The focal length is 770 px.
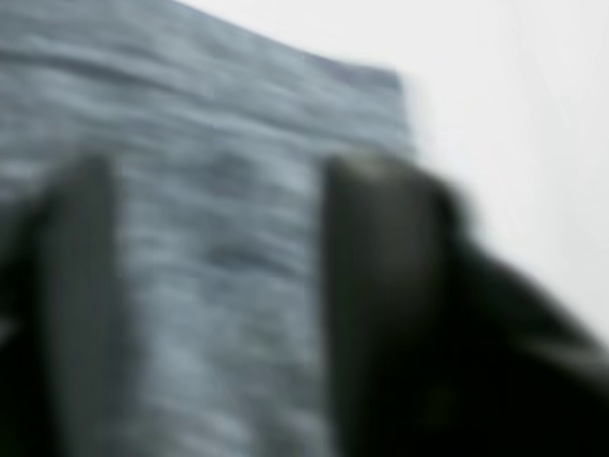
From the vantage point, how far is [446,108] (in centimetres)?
24.9

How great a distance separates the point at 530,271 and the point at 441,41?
86 mm

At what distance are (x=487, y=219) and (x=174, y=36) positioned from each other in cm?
13.3

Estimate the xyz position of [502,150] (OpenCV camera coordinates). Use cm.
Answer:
(6.6, -2.6, 27.1)

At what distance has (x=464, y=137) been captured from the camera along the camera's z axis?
0.834 ft

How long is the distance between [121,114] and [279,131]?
0.05m

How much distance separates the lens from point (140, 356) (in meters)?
0.15

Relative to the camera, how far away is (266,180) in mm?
183

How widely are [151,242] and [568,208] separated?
0.642ft

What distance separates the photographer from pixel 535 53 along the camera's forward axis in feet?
0.96

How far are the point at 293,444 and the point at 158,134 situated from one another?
0.08 m

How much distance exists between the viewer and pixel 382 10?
0.23m

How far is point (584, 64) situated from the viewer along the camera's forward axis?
1.054 ft

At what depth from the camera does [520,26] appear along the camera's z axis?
11.25 inches

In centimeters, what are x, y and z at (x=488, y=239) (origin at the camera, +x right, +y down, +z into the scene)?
(5.9, 0.4, 26.0)

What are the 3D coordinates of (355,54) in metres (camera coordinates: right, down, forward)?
(0.013, -0.048, 0.218)

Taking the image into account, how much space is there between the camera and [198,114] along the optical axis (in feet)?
0.56
